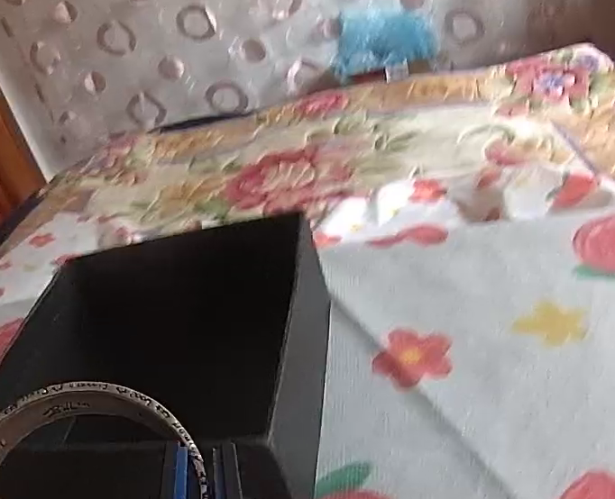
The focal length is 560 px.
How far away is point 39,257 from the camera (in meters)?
0.960

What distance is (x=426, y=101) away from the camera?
1.223 metres

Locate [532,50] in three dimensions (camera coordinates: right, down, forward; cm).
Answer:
(85.6, -74.7, 186.1)

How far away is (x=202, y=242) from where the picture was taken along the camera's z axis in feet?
0.831

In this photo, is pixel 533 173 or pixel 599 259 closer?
pixel 599 259

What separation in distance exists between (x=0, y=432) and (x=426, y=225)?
2.471ft

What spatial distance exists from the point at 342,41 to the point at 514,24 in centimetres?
64.7

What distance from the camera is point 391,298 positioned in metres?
0.270

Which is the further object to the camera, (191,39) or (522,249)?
(191,39)

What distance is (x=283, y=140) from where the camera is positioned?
124.6cm

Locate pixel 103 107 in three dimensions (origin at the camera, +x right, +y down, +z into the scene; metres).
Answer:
(-0.802, -0.596, 2.102)

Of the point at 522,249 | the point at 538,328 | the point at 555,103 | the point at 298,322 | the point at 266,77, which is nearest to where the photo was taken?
the point at 298,322

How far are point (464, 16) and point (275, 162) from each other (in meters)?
1.150

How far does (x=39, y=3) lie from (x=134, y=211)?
4.409 ft

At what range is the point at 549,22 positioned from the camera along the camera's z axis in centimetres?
179.8

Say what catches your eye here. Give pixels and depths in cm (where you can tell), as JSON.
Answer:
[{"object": "open black box", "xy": [192, 337], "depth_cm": 26.9}, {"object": "silver bangle", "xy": [21, 464]}]

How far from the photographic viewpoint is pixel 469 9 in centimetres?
182.8

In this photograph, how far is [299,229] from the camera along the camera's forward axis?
228 millimetres
